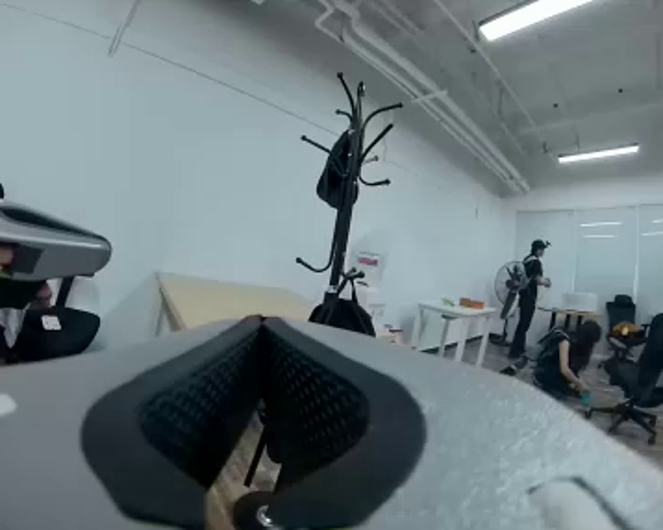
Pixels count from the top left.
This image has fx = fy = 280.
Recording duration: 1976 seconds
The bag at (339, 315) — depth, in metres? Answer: Roughly 0.87 m.
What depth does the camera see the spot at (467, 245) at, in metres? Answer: It's 3.99 m away.
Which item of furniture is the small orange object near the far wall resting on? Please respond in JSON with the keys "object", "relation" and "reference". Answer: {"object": "small orange object", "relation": "on", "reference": "white table"}
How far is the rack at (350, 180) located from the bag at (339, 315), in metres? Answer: Just about 0.43 m.
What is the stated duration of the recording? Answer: 1976 seconds
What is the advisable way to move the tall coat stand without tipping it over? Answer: Grip the central pole and keep it upright.
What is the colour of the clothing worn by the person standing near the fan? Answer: Black
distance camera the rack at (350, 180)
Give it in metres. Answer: 0.92 m, roughly.
